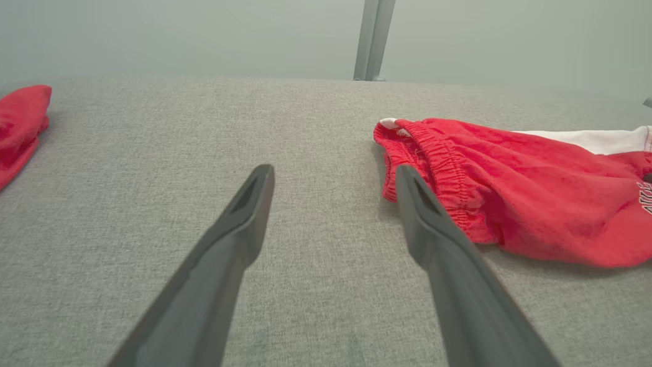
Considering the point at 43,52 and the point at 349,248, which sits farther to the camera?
the point at 43,52

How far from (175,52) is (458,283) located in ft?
2.210

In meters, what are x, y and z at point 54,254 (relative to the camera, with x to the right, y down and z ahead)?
(-0.154, 0.041, 0.170)

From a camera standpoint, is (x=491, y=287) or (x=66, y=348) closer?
(x=491, y=287)

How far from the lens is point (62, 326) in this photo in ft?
0.480

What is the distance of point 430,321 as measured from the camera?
0.170 meters

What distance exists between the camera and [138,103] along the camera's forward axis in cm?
29.1

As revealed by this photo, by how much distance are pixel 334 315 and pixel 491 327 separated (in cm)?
11.5

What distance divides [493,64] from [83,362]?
35.35 inches

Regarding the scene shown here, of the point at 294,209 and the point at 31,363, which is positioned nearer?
the point at 31,363

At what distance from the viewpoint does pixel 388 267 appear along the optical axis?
0.618 ft

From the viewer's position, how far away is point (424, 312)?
0.565 ft

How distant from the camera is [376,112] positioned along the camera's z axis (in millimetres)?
322

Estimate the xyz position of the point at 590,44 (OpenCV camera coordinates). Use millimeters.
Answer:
(703, -367, 754)

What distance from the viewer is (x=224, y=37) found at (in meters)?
0.584

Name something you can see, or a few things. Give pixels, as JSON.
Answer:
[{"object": "shorts", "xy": [524, 193]}]

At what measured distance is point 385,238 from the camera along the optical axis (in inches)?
7.98

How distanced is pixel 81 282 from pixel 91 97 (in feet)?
0.710
